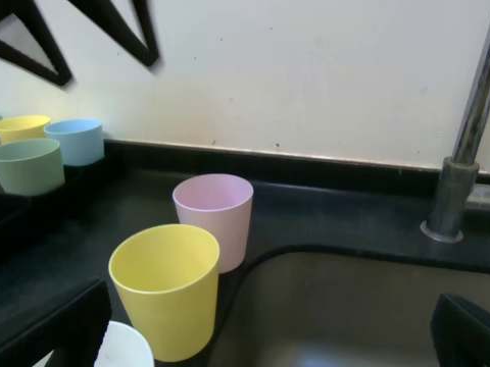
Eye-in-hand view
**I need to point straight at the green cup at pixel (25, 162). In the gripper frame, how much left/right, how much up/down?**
29.2 cm to the left and 8.4 cm down

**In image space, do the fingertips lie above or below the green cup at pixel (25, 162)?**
below

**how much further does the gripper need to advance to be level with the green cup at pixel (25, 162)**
approx. 27.5 cm

